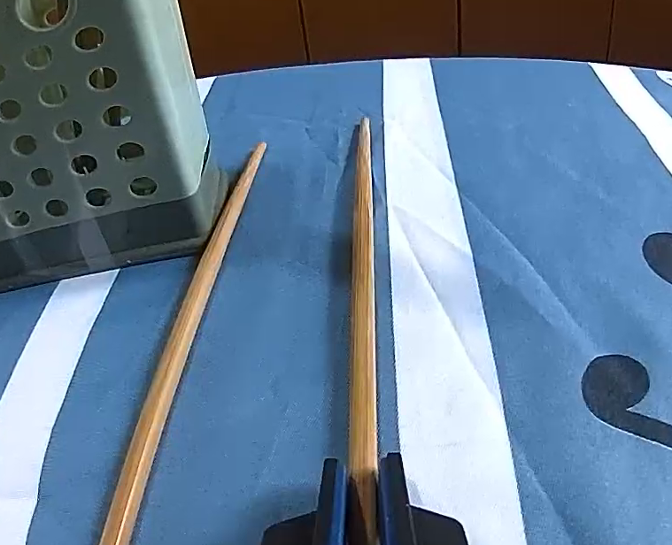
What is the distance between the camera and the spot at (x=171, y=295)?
18.4 centimeters

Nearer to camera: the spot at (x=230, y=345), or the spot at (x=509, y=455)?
the spot at (x=509, y=455)

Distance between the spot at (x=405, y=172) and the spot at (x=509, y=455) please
13.1 centimeters

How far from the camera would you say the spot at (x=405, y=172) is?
22.2 centimeters

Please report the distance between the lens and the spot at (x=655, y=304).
15.7 centimeters

